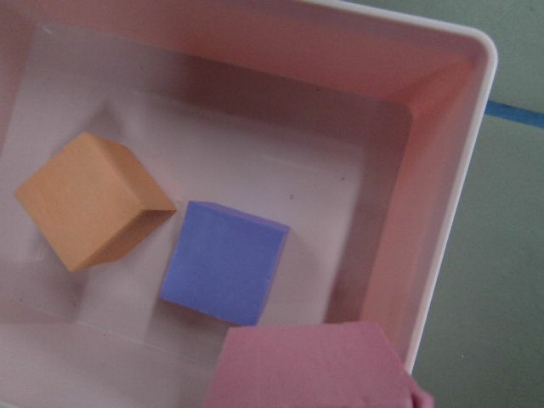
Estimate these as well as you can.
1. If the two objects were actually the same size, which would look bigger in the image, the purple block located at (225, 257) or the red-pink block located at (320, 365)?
the red-pink block
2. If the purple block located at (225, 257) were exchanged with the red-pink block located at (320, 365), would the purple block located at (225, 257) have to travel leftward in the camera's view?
no
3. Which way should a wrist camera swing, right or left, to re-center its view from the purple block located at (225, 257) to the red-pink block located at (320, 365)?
right
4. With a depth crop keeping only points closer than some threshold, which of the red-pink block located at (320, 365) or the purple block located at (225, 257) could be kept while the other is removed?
the red-pink block
